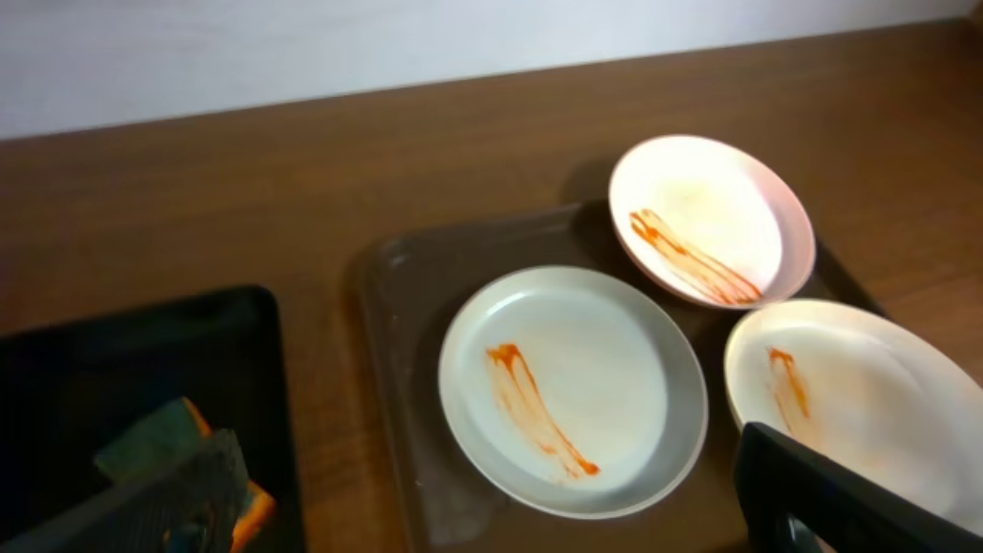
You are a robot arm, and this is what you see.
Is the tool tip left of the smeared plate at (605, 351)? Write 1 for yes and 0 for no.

1

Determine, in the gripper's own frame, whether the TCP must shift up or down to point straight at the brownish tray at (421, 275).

It's down in the gripper's frame.

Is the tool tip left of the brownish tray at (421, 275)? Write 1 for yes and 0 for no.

0

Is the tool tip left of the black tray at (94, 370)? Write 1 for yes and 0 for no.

0

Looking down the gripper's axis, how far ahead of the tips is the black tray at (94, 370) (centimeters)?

Roughly 21.1 cm ahead of the tips.

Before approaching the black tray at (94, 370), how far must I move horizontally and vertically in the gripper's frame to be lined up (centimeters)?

Move 28.0 cm left and 13.9 cm down.

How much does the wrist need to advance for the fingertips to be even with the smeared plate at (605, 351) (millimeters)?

I'd say 254 mm.

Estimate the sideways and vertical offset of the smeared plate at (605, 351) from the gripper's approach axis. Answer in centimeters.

Go 8.8 cm right and 15.0 cm down.

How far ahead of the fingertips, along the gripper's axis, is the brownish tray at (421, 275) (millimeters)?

307 mm along the approach axis.

